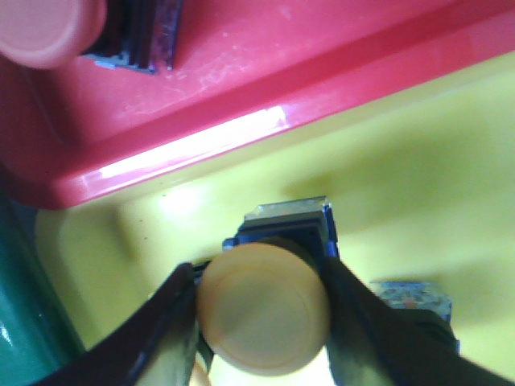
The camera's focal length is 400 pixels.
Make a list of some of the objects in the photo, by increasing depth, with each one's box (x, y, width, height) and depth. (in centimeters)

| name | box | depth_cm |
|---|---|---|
| green plastic container | [0, 195, 83, 191] | 15.9 |
| red plastic tray | [0, 0, 515, 208] | 18.1 |
| yellow plastic tray | [37, 53, 478, 333] | 18.4 |

